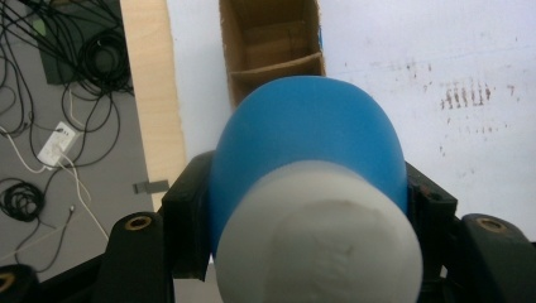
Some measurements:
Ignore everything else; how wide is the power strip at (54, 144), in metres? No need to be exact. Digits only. 0.11
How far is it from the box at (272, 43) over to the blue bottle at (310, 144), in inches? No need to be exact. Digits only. 16
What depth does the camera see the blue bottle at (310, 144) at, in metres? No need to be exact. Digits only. 0.07
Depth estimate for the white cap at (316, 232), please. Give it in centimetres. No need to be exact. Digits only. 5
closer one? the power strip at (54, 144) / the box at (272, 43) box
